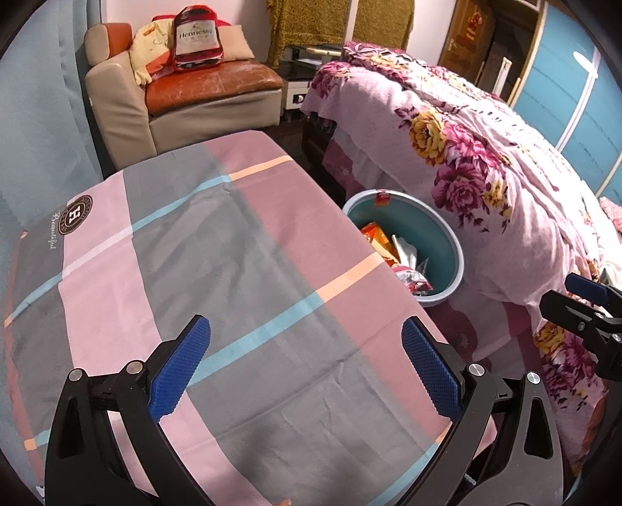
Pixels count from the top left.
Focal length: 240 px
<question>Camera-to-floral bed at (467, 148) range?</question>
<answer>Around 36.5 centimetres.</answer>
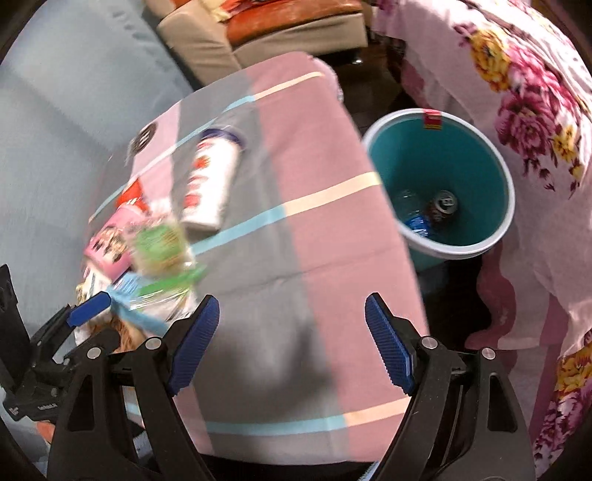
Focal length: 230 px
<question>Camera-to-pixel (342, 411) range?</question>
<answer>Around 15.3 centimetres.</answer>
